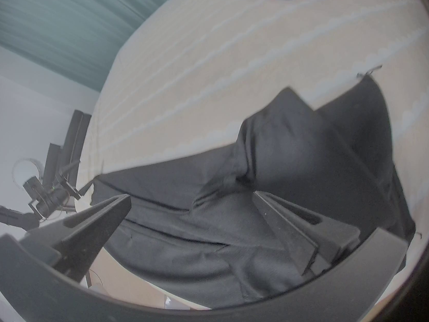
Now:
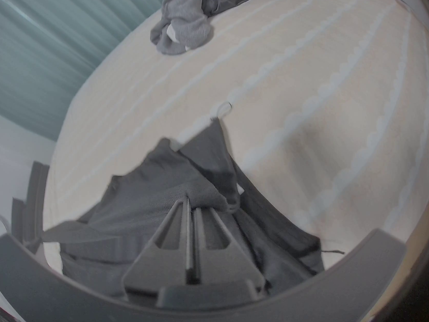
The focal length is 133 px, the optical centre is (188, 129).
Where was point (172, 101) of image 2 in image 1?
[296, 44]
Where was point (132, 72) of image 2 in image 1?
[212, 13]
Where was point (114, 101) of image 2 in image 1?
[189, 42]
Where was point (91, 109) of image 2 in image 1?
[150, 53]
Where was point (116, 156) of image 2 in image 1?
[203, 101]
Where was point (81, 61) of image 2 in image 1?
[132, 12]
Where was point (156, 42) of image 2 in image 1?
out of view
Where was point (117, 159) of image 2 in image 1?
[205, 105]
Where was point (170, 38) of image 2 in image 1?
out of view
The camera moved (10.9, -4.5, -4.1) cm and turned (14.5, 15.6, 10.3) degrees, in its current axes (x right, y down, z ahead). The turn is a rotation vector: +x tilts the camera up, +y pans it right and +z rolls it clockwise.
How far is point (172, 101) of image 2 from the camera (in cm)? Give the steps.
Match in image 1: (296, 44)
Lens distortion: too large to triangulate
Estimated depth ≈ 22.7 cm
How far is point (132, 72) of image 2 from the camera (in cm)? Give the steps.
Match in image 1: (212, 13)
Lens distortion: too large to triangulate
Estimated depth ≈ 39.3 cm
